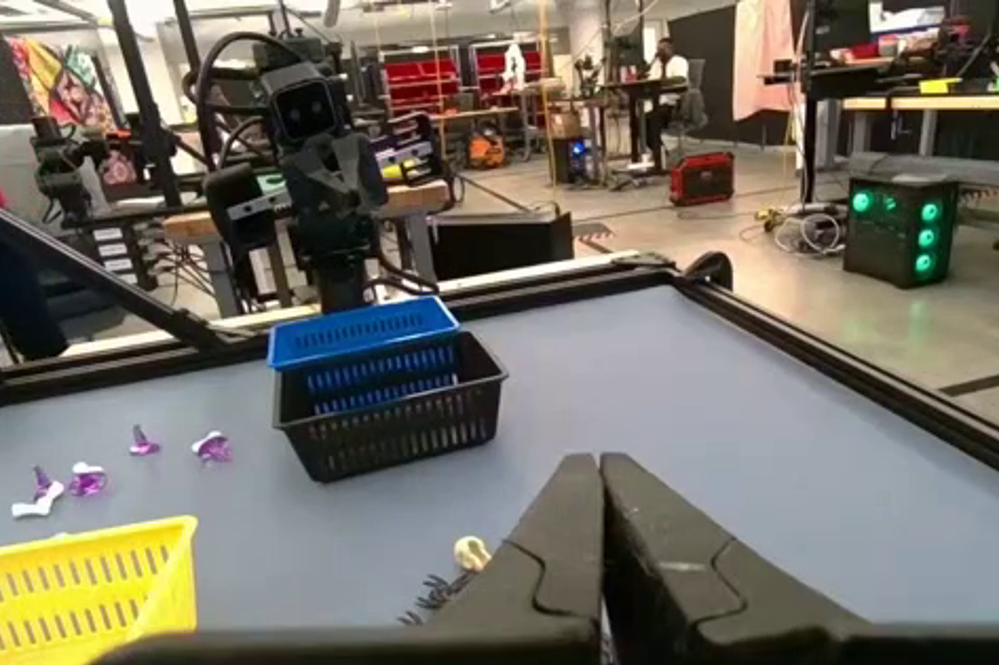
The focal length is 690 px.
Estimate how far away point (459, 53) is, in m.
4.032
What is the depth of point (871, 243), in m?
2.803
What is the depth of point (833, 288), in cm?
272.0
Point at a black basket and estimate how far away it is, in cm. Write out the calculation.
Position in the image: (351, 442)
Opposite edges: (283, 431), (502, 383)
Span in pixels = sqrt((502 - 283)^2 + (431 - 383)^2) = 224 px
Physical span ≈ 14.3 cm
Distance = focal length * physical span / span in pixels = 690 * 14.3 / 224 = 44.0 cm
